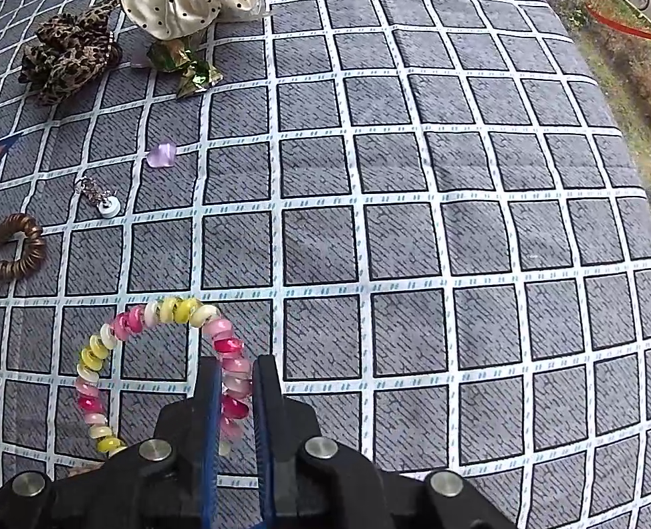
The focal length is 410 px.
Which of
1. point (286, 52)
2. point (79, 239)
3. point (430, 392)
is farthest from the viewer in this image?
point (286, 52)

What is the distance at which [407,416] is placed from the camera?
17.3 cm

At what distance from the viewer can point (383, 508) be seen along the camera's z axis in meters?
0.060

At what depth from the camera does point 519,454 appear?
164mm

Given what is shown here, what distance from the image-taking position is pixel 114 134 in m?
0.220

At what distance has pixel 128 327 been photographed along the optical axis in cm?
13.4

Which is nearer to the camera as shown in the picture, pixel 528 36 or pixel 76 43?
pixel 76 43

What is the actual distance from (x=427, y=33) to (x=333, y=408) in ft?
0.782

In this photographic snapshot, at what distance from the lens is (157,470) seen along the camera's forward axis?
2.58 inches

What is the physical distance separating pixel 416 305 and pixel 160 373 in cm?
12.4

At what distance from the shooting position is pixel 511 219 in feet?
0.652

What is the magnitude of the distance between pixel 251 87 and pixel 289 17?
7.3cm

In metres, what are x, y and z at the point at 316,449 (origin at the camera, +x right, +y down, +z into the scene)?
(0.000, 0.036, 0.075)

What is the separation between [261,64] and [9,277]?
8.05 inches

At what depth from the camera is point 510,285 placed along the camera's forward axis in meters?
0.190

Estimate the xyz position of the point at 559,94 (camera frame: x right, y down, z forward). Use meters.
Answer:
(0.163, -0.109, 0.226)

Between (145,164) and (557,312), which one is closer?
(557,312)

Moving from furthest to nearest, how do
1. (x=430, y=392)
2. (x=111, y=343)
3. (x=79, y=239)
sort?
(x=79, y=239)
(x=430, y=392)
(x=111, y=343)

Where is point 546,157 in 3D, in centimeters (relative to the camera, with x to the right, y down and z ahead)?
(13.3, -6.0, 21.1)

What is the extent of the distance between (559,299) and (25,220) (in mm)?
292

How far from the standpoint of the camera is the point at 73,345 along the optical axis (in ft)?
0.594

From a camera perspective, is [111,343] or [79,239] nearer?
[111,343]

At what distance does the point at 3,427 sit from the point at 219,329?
6.34 inches
